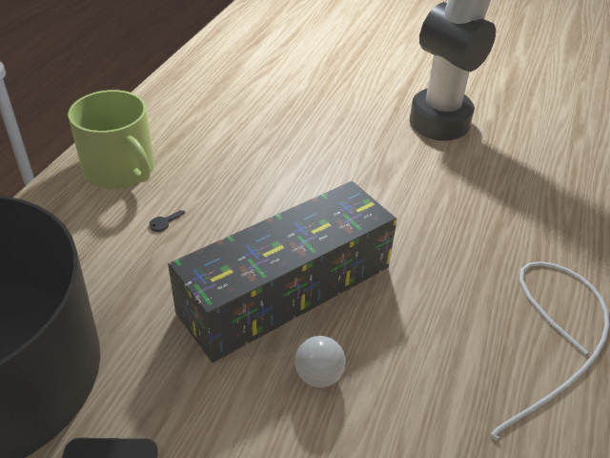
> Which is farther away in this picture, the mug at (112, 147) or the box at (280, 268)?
the mug
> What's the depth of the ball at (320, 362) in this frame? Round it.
about 0.54 metres
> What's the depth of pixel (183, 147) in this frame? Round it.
about 0.81 metres
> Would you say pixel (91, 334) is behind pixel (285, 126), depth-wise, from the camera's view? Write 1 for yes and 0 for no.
0
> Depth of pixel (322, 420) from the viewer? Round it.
about 0.55 metres
